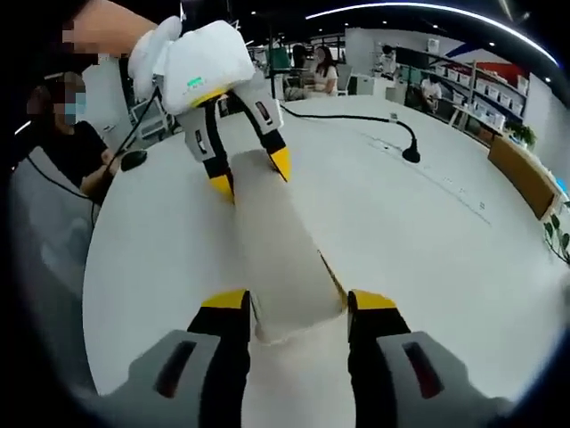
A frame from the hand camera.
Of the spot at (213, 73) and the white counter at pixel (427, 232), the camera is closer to the spot at (213, 73).
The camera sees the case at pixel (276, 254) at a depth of 14 cm.
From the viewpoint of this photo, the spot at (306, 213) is 21 cm away.
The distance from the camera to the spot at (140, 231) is 19 cm.
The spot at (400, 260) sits 16 cm from the camera.
